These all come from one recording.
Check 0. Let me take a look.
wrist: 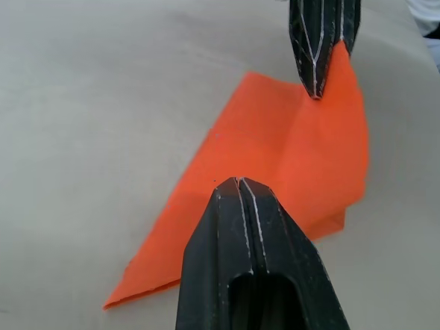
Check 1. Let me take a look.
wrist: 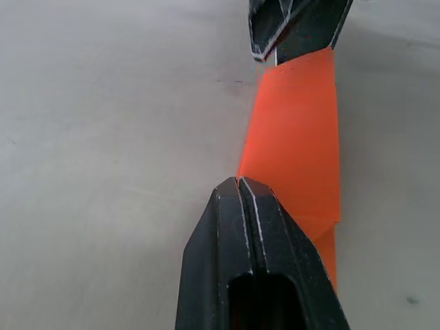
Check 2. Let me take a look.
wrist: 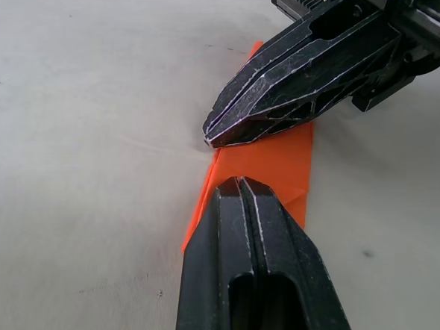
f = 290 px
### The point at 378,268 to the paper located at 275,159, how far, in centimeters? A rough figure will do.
About 5 centimetres

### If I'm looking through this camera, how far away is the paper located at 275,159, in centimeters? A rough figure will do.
About 12 centimetres

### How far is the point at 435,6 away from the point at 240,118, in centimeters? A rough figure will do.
About 7 centimetres

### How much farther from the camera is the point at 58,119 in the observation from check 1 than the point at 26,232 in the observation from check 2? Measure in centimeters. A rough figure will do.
6 centimetres

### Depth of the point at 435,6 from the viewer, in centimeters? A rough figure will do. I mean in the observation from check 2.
About 9 centimetres

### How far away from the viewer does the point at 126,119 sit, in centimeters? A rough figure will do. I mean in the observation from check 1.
About 15 centimetres

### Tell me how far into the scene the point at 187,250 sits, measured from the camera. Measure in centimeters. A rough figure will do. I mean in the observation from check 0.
About 7 centimetres

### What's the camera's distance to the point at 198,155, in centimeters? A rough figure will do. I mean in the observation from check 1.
About 14 centimetres

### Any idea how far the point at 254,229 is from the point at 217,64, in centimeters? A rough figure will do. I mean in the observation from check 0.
About 16 centimetres

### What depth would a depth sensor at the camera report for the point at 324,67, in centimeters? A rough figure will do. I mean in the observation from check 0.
About 15 centimetres

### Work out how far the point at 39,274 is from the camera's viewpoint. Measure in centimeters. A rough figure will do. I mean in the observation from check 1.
About 10 centimetres

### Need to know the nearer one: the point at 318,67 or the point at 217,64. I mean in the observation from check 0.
The point at 318,67

